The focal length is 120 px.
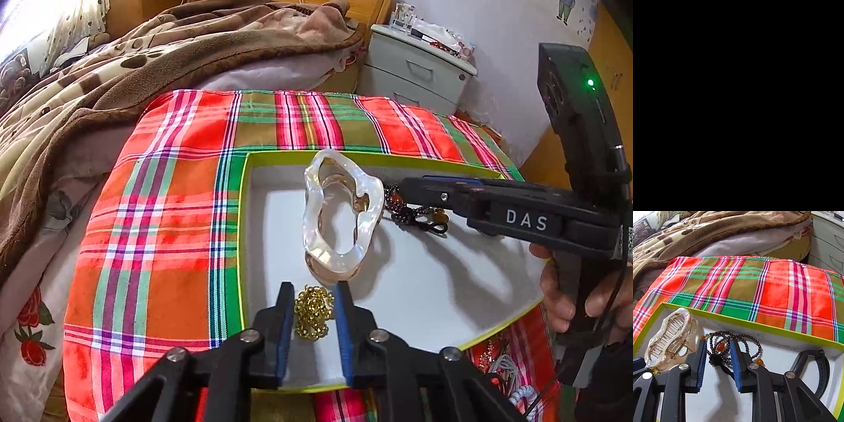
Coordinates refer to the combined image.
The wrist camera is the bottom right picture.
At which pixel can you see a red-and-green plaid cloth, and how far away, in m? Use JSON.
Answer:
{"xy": [777, 283], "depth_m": 0.188}

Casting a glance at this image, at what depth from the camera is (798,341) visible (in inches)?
4.79

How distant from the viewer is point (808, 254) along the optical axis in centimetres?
64.2

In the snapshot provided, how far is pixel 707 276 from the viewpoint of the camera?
0.232 metres

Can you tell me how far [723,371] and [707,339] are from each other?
0.160ft

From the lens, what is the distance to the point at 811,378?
0.371 ft

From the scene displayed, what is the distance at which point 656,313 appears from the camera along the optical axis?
0.535 feet

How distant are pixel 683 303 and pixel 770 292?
152mm

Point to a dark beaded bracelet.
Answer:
(715,359)

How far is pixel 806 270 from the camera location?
20.1cm

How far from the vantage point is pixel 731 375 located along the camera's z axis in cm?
12.8

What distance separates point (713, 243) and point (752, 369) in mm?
447

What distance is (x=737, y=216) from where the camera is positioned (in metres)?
0.408

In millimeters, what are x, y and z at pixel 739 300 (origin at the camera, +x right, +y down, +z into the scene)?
(1, -25, 185)

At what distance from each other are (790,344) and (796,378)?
6.5 centimetres

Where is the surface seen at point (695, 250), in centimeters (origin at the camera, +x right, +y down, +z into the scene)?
(-15.0, -24.7, 38.0)

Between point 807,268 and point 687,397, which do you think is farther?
point 807,268

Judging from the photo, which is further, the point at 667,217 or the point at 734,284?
the point at 667,217

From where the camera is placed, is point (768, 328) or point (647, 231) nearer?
point (768, 328)

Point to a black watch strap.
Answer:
(823, 372)
